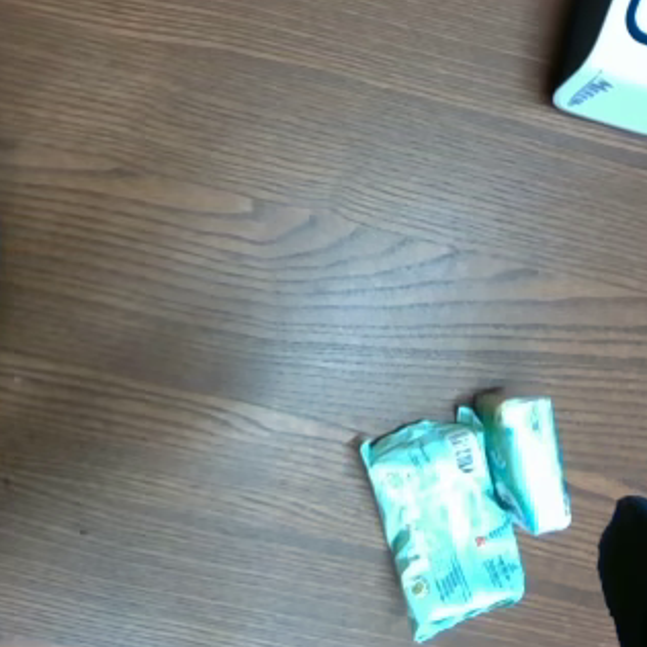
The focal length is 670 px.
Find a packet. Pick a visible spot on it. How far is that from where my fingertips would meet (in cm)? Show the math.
Where the fingertips would meet: pixel (273, 526), depth ≈ 9.5 cm
Packet: pixel (447, 525), depth ≈ 38.5 cm
Forward = object depth - fingertip depth = 38.5 - 9.5 = 29.0 cm
Right of the fingertips ≈ 9.8 cm
Down from the fingertips ≈ 10.2 cm
Distance = √(forward² + right² + down²) = √(29.0² + 9.8² + 10.2²) = 32.3 cm
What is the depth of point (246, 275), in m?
0.407
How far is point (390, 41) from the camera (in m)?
0.422
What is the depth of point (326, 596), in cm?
40.4
